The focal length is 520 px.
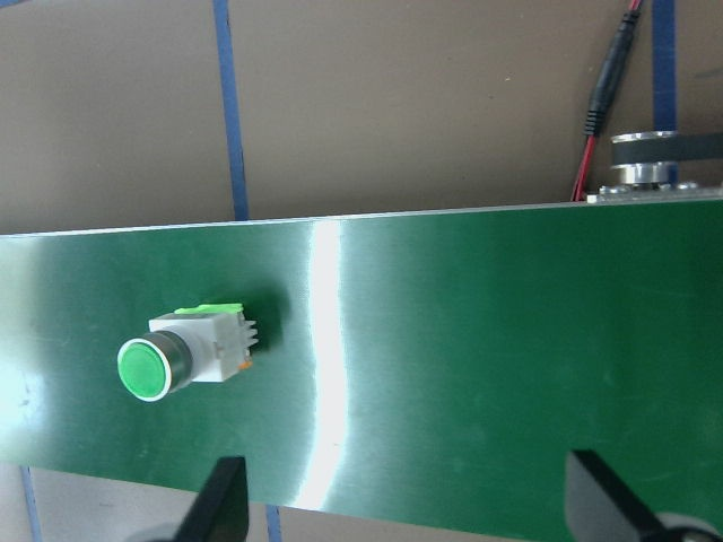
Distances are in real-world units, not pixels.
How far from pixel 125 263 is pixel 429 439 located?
7.40 inches

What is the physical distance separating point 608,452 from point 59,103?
0.403 metres

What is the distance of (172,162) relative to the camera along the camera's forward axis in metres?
0.346

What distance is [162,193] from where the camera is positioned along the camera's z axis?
13.87 inches

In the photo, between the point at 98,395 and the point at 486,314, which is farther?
the point at 98,395

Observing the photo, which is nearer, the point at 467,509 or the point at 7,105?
the point at 467,509

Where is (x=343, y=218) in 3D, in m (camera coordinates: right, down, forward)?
(-0.010, -0.024, 0.245)

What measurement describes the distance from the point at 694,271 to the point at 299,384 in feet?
0.596

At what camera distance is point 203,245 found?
0.271 m

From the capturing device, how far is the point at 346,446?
0.260 meters

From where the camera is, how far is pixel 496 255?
0.739 ft

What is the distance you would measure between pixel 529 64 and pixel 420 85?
0.057 m

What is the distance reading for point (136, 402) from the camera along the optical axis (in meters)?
0.301

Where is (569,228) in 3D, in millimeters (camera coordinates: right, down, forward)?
(83, -17, 214)

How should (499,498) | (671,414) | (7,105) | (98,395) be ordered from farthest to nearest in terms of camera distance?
(7,105) → (98,395) → (499,498) → (671,414)

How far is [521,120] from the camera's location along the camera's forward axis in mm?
273

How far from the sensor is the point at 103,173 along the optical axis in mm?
365

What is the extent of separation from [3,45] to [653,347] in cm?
45.8

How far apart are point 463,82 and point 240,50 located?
0.455 feet

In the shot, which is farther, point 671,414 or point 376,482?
point 376,482

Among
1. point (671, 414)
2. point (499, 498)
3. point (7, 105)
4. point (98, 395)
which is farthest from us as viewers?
point (7, 105)

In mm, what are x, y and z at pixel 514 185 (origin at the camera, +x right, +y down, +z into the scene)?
(79, -45, 279)

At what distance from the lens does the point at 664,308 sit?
20.7cm
